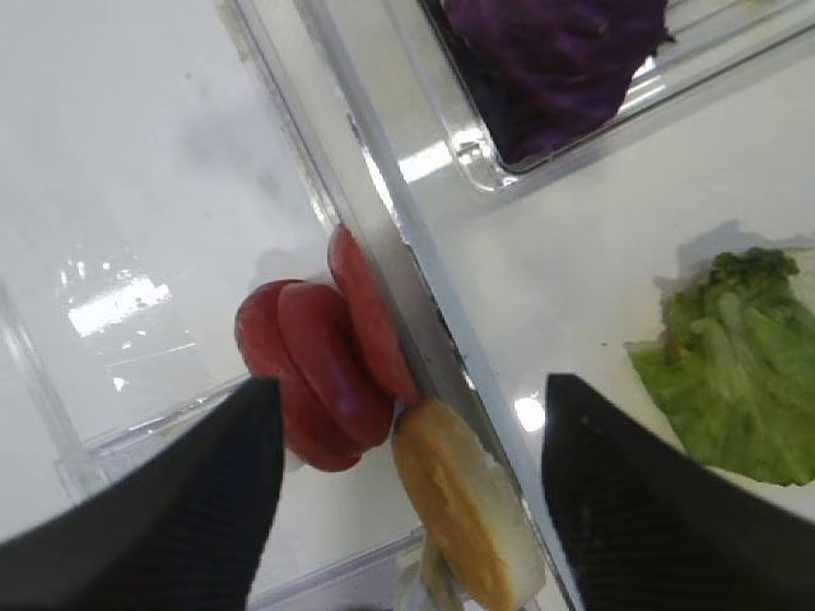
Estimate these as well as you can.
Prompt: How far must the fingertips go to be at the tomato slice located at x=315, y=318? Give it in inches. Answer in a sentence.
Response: Right now, the tomato slice located at x=315, y=318 is 4.8 inches from the gripper tips.

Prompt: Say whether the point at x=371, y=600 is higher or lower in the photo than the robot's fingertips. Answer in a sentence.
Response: In the photo, the point at x=371, y=600 appears lower than the robot's fingertips.

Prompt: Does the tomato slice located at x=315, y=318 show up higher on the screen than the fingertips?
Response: Yes.

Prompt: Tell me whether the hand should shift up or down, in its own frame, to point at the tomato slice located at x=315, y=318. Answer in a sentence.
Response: In the gripper's own frame, pointing straight at the tomato slice located at x=315, y=318 requires the gripper to move down.

